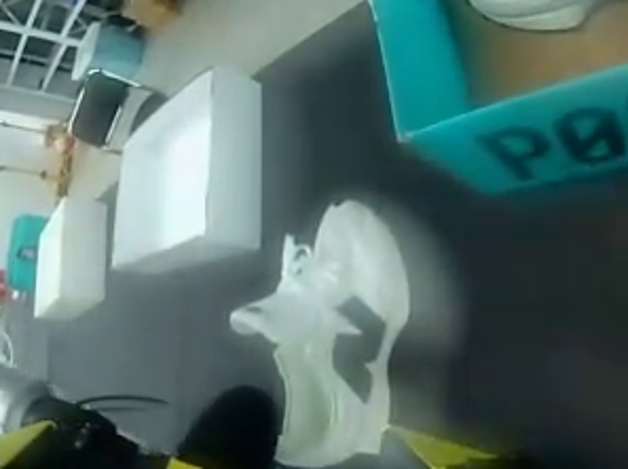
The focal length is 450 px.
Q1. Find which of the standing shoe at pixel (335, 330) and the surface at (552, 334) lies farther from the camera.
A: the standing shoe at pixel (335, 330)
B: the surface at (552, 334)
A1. A

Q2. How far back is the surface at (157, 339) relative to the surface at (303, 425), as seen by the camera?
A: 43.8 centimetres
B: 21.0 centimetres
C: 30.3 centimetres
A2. A

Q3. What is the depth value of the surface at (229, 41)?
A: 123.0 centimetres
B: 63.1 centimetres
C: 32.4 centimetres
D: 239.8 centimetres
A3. D

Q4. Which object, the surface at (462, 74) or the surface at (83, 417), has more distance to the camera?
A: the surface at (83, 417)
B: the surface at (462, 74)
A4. B

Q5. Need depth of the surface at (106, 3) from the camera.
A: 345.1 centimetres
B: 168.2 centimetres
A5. A

